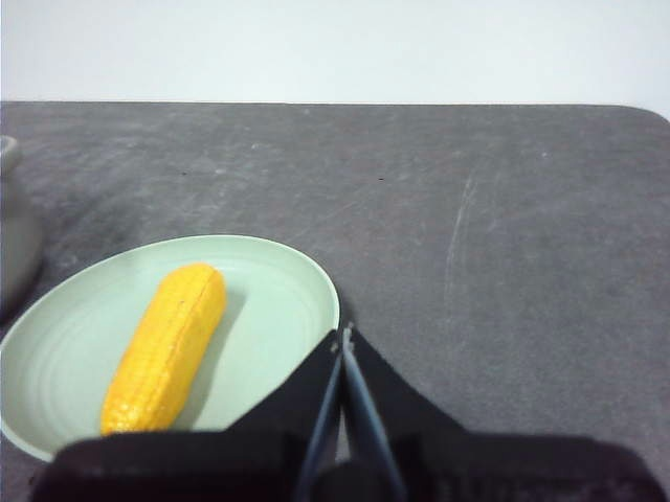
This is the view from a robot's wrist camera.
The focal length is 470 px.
Is the surface at (527, 48) less than 30cm out from the lens? Yes or no?
No.
closer one? the surface at (82, 326) / the surface at (12, 356)
surface at (12, 356)
what is distance of the surface at (217, 359) to the camera
Answer in centimeters. Just the number.
29.4
closer one? the surface at (503, 116) / the surface at (393, 184)
surface at (393, 184)
How far off is the surface at (31, 344) from whoever took this picture, in centimeters? Just the number.
29.2
How much distance lies between the surface at (82, 326) and the surface at (217, 359), point to point, in centimeters? Just the number.
10.2
